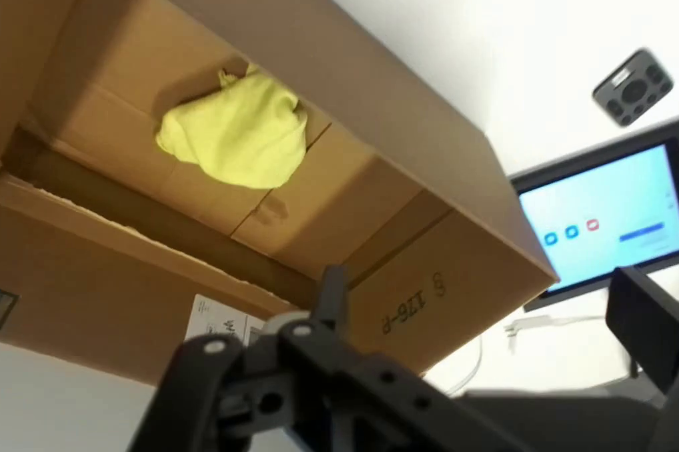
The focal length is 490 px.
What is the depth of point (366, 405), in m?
0.087
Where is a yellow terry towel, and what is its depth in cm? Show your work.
Location: (233, 133)
Edge pixels: (195, 100), (300, 162)
Size in the image = √((300 - 195)² + (162 - 100)²) = 122 px
Actual size ≈ 13.6 cm
Distance from the camera = focal length · actual size / size in the image = 490 · 13.6 / 122 = 54.6 cm
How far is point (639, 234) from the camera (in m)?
0.761
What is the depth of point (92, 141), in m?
0.607
